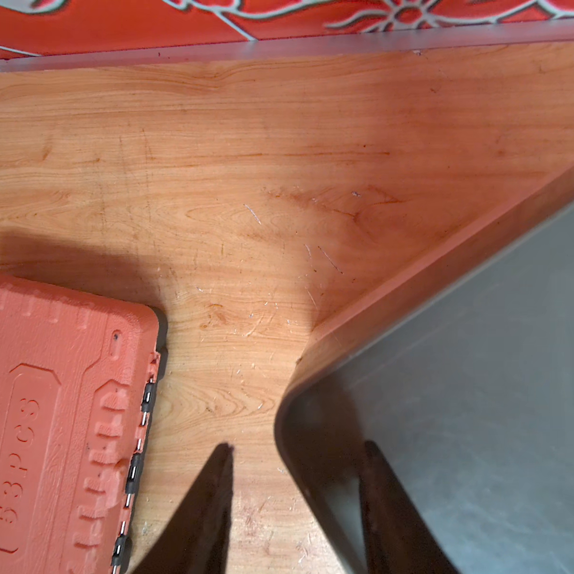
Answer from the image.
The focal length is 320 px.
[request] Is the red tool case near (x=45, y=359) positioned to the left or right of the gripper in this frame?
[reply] Left.
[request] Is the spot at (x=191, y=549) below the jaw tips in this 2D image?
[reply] Yes.
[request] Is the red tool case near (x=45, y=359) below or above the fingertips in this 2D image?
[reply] Above.
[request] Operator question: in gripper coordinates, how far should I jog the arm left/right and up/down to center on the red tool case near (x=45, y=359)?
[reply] Left 208 mm and down 91 mm.
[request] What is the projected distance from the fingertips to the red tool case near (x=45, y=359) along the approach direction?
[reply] 149 mm.
